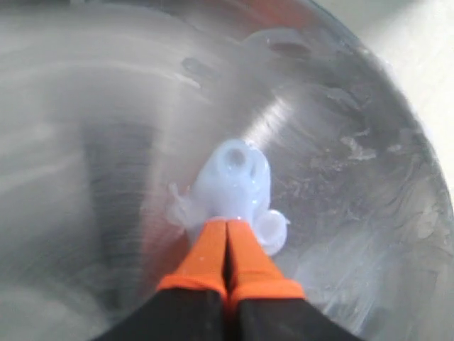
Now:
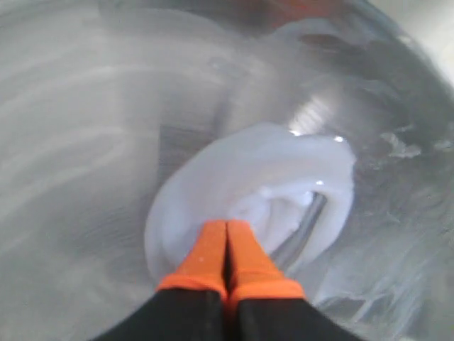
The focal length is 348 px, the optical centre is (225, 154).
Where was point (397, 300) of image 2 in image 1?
[357, 294]
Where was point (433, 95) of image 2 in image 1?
[387, 102]
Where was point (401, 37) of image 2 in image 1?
[360, 49]
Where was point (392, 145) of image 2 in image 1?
[351, 149]
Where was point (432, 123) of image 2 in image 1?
[385, 128]
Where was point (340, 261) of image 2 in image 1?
[306, 260]
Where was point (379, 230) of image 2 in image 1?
[341, 228]
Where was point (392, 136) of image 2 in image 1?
[351, 140]
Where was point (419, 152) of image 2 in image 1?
[375, 155]
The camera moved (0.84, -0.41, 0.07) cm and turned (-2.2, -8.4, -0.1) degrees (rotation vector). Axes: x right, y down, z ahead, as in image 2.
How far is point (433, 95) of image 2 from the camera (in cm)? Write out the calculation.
In image 1: (387, 102)
Lens distortion: small
Corrected for the turn = (387, 102) rotated by (2.2, 8.4, 0.1) degrees = (456, 84)
Shift in x = 456 − 433 = 23 px
Pixels from centre = 456 − 225 = 231 px
Depth = (focal length × move right − pixels from centre × move ahead) / shift = (348 × 0.84 − 231 × 0.07) / 23 = (292.32 − 16.17) / 23 = 276.15 / 23 = 12.0 cm
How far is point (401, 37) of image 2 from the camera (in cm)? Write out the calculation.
In image 1: (360, 49)
Lens distortion: small
Corrected for the turn = (360, 49) rotated by (2.2, 8.4, 0.1) degrees = (425, 26)
Shift in x = 425 − 401 = 24 px
Pixels from centre = 425 − 225 = 200 px
Depth = (focal length × move right − pixels from centre × move ahead) / shift = (348 × 0.84 − 200 × 0.07) / 24 = (292.32 − 14) / 24 = 278.32 / 24 = 11.6 cm
